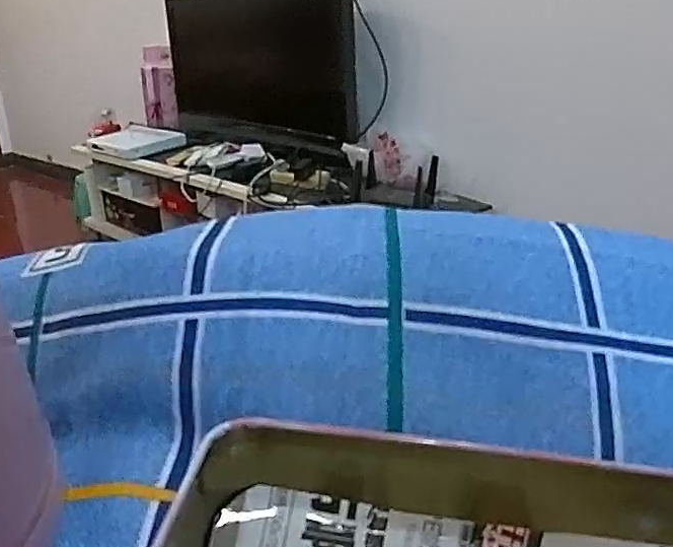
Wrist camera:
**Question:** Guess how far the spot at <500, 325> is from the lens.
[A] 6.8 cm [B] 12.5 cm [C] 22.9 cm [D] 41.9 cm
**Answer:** C

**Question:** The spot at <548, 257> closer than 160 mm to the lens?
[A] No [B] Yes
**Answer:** A

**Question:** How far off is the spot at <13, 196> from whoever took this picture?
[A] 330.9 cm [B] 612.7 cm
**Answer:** A

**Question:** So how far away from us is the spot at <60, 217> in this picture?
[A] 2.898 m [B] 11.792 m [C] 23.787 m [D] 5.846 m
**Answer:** A

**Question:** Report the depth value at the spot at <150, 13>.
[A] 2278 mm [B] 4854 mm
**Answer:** A

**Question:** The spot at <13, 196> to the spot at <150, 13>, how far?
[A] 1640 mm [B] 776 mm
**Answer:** A

